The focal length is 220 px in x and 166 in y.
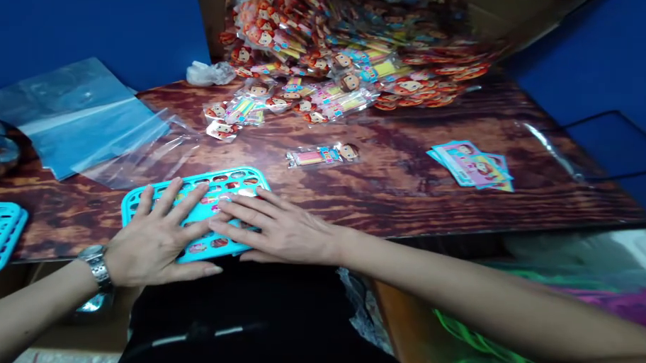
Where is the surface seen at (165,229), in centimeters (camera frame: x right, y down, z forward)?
(-17.9, 8.0, 23.2)

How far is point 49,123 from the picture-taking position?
0.960 feet

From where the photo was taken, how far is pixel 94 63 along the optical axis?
0.917 ft

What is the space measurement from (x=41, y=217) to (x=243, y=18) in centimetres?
66.7

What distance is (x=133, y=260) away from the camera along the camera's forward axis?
200mm

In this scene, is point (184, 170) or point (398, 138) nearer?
point (184, 170)

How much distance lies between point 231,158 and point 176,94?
0.275 m

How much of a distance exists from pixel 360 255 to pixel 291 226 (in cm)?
7.8

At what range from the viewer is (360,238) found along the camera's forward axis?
29.1cm

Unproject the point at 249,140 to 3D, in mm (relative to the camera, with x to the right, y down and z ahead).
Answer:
(-148, -112, 442)

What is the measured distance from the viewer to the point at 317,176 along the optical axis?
0.454 m

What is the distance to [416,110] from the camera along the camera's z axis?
0.587 meters

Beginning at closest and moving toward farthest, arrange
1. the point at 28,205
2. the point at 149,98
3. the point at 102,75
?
the point at 28,205
the point at 102,75
the point at 149,98

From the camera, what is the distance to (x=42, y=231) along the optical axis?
0.270 metres

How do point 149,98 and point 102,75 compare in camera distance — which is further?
point 149,98

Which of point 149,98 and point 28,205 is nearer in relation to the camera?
point 28,205

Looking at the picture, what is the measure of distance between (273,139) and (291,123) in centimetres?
7.1

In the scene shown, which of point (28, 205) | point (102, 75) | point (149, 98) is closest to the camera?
point (28, 205)

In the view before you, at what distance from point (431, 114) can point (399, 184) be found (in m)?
0.254

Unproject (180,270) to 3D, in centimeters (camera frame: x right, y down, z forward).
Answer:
(-14.9, 12.9, 22.4)

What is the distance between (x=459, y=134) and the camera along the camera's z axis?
1.924 ft

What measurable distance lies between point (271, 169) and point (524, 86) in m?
0.669

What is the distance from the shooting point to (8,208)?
0.249 m
